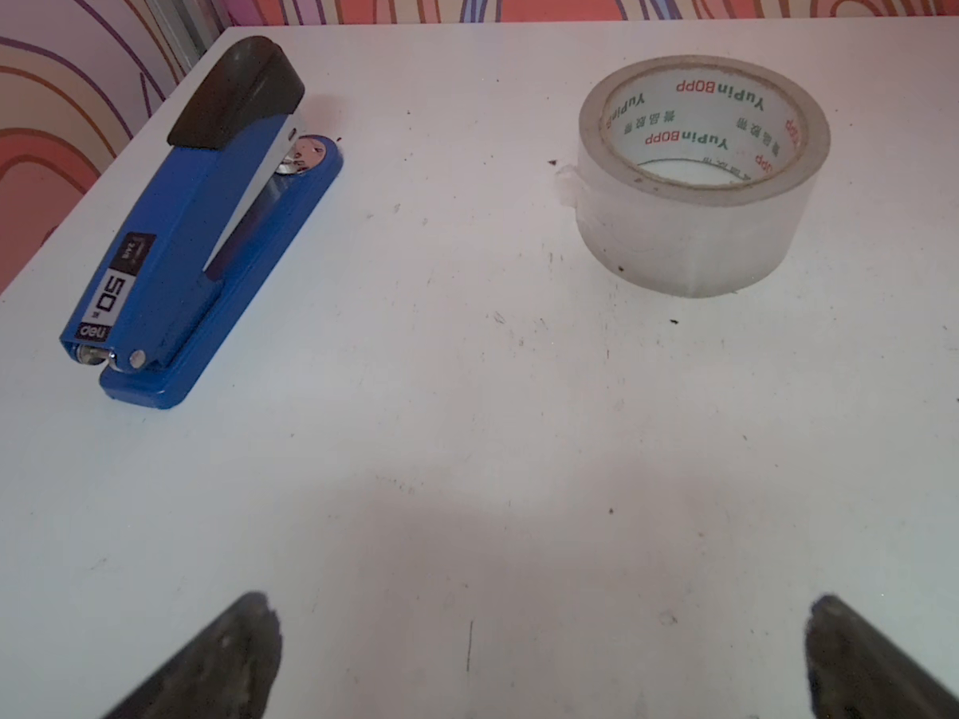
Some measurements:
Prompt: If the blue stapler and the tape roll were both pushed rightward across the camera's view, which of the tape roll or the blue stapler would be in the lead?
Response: The tape roll.

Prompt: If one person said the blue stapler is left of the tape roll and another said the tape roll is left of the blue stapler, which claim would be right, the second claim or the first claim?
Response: The first claim.

